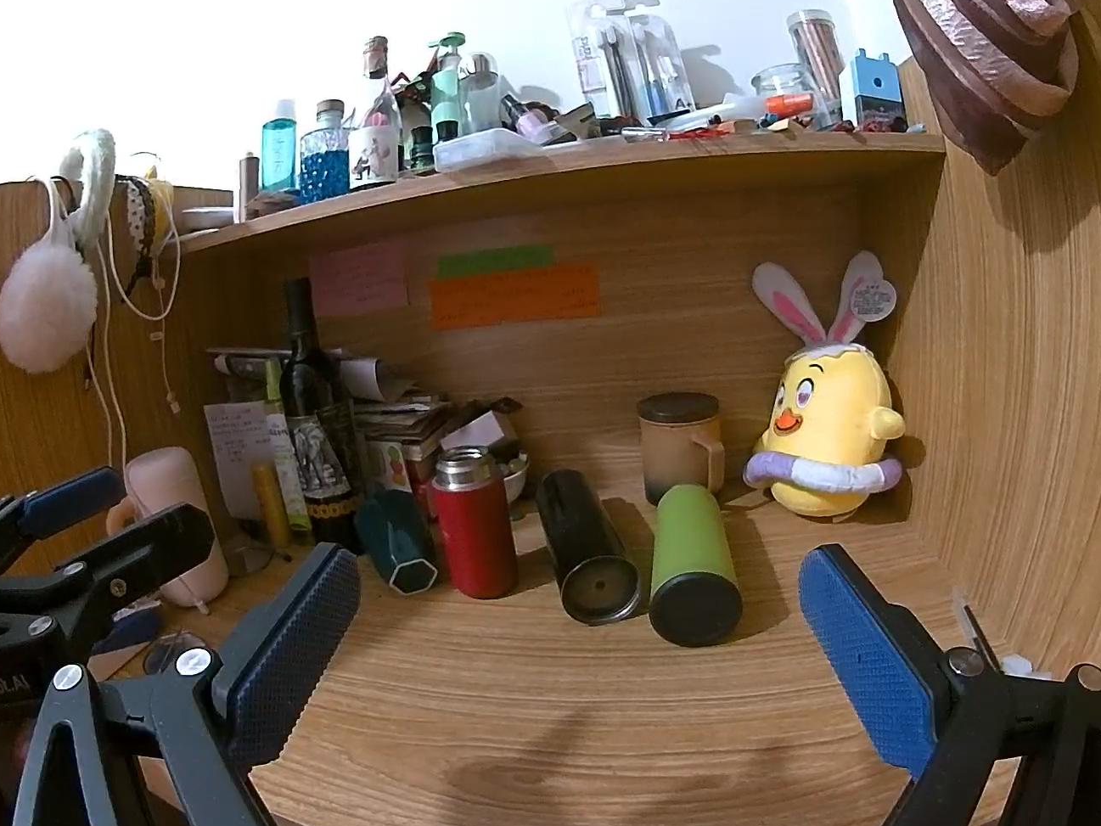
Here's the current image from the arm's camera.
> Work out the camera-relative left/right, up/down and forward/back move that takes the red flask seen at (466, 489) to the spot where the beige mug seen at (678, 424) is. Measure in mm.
193 to the right, then 48 up, then 121 forward
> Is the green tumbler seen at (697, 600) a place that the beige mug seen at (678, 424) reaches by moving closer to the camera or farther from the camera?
closer
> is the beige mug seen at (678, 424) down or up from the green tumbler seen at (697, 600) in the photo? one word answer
up
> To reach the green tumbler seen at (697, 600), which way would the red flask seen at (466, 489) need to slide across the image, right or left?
right
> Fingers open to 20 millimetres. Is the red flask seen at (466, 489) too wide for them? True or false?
True.
